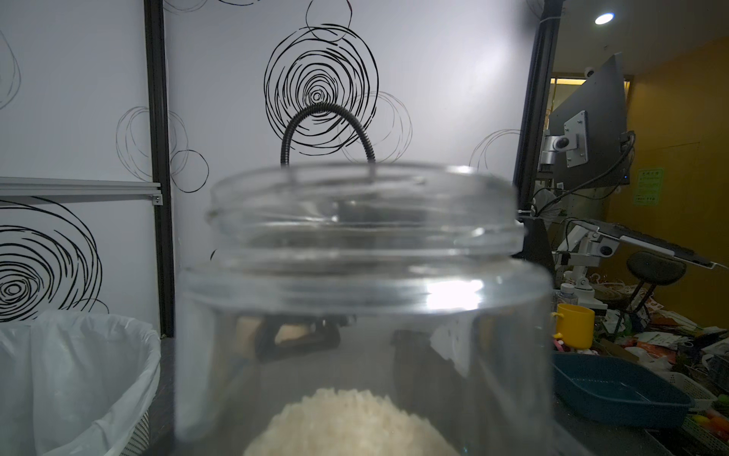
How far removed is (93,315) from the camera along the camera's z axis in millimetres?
295

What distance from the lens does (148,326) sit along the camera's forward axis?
28.1 cm

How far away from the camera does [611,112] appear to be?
49.2cm

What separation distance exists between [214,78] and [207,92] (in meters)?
0.042

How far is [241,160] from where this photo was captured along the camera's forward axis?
72.9 centimetres

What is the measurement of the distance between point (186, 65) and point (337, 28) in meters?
0.429

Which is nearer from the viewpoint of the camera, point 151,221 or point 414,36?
point 414,36

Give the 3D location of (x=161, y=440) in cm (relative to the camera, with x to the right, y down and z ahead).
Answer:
(-5.0, 4.9, 6.3)

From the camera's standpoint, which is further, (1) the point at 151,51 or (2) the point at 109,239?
(1) the point at 151,51

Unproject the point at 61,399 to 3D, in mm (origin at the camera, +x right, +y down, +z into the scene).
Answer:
(-320, 168, 269)

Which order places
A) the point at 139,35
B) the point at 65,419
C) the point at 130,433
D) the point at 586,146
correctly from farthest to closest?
1. the point at 139,35
2. the point at 586,146
3. the point at 65,419
4. the point at 130,433

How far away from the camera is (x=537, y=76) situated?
0.629 meters

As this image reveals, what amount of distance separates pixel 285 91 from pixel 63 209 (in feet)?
1.782

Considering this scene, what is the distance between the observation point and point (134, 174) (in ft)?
2.186

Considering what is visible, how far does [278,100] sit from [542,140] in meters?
0.704

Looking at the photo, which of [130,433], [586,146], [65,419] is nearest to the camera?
[130,433]

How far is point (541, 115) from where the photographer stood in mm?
638

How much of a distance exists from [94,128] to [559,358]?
1.228m

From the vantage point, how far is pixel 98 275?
23.48 inches

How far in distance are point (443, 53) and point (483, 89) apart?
137 millimetres

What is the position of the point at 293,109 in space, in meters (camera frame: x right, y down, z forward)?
(-0.189, -0.314, 0.700)

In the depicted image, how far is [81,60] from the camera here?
53.6cm
